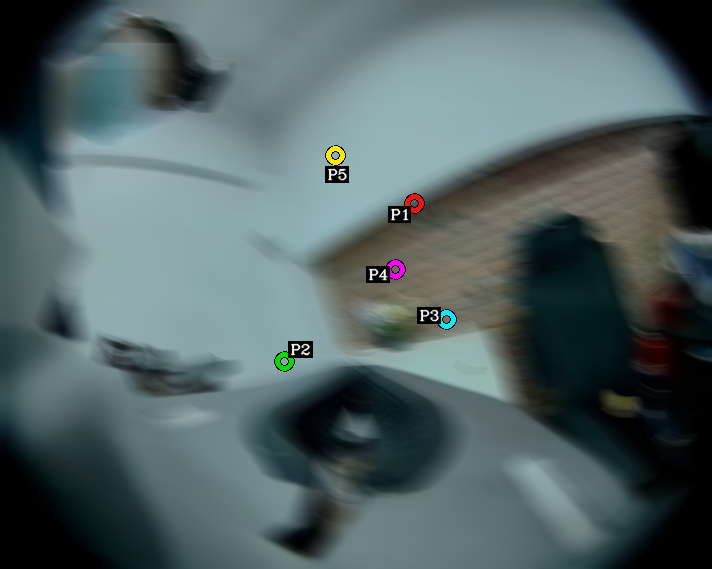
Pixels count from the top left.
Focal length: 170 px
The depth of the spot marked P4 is 35 inches.
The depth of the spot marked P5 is 33 inches.
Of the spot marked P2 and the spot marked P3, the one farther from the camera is the spot marked P2.
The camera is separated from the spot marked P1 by 31 inches.
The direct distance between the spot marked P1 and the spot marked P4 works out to 14 inches.
